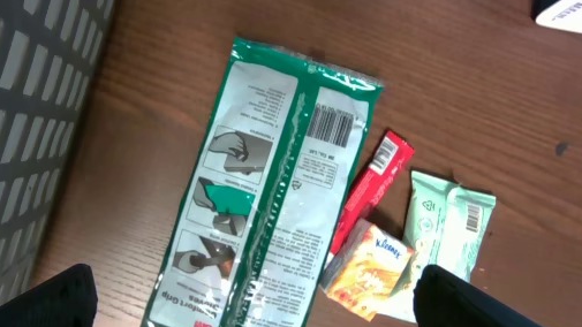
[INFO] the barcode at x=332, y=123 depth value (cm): 32.8
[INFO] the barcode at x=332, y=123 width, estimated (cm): 3.3
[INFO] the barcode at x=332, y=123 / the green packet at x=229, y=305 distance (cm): 18.0
